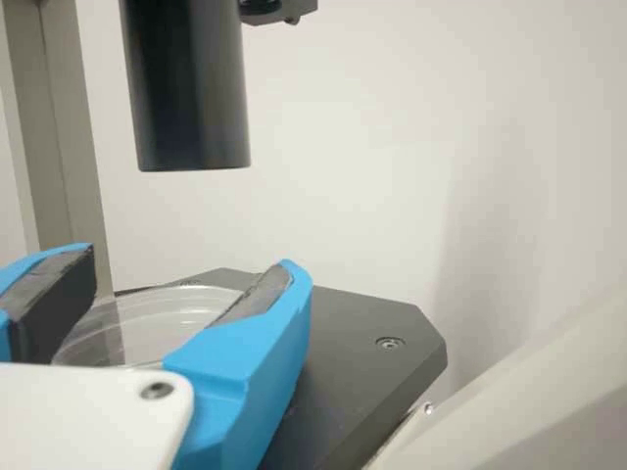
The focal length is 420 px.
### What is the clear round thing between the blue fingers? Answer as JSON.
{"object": "petri dish"}

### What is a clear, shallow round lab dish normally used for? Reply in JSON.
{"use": "holding or culturing samples such as cells or microbes"}

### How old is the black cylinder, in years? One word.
Unknown

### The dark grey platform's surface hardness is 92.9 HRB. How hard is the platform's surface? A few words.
92.9 HRB

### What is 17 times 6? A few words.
It is 102

### The spot at (554, 72) closer than the spot near (190, 82)? (yes/no)
no

